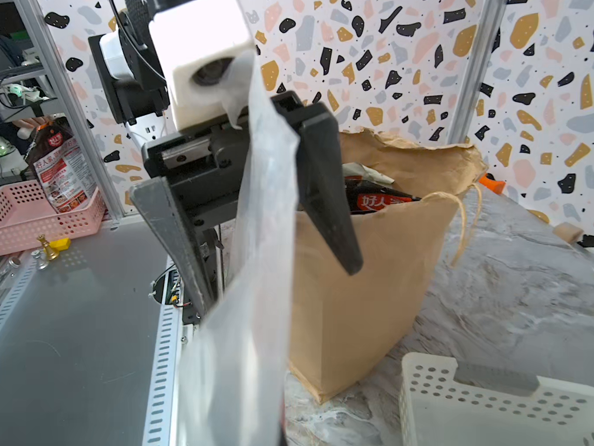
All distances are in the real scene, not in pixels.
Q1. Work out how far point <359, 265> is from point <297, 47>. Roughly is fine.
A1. Approx. 69 centimeters.

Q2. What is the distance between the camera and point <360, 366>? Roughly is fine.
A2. Approx. 43 centimeters.

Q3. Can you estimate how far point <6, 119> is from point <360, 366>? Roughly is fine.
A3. Approx. 97 centimeters.

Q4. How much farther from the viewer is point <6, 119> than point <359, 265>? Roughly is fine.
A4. Approx. 47 centimeters.

